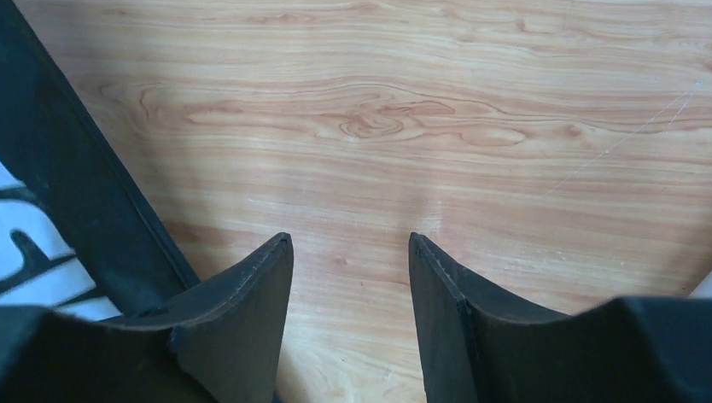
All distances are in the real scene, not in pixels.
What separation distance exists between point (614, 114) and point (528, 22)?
0.283 ft

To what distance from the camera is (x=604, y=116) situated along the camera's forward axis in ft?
0.808

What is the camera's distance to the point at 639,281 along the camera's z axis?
235 millimetres

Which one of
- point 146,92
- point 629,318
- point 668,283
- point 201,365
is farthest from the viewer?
point 146,92

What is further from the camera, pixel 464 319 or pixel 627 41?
pixel 627 41

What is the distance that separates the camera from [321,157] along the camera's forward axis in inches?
10.61

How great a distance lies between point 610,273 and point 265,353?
0.233 metres

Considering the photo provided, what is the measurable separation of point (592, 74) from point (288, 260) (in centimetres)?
24.3

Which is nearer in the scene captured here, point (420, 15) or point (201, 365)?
point (201, 365)

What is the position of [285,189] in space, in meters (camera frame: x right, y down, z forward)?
(-0.052, -0.009, 0.271)

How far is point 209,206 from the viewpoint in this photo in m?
0.278

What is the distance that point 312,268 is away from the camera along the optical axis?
0.264 metres

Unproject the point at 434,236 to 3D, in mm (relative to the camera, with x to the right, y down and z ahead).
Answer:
(54, 24, 254)

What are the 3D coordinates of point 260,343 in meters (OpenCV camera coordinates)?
(-0.026, 0.039, 0.099)

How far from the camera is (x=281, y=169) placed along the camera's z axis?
0.273 meters

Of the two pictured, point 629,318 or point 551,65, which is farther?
point 551,65

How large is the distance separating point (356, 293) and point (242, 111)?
0.530 ft

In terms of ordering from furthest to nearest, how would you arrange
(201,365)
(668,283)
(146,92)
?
1. (146,92)
2. (668,283)
3. (201,365)

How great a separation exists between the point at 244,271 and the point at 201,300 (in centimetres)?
2.1

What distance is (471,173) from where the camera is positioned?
0.835ft

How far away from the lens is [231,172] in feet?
0.910

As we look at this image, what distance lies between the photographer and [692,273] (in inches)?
9.13

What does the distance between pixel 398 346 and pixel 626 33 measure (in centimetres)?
26.4
